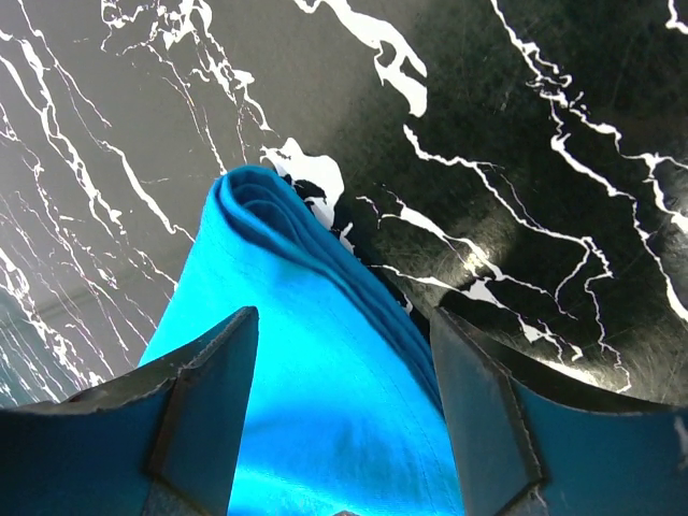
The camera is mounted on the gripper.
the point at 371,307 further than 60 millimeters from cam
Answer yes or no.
yes
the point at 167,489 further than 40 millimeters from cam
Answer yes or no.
yes
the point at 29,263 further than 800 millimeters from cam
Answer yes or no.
no
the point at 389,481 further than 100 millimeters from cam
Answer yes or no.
yes
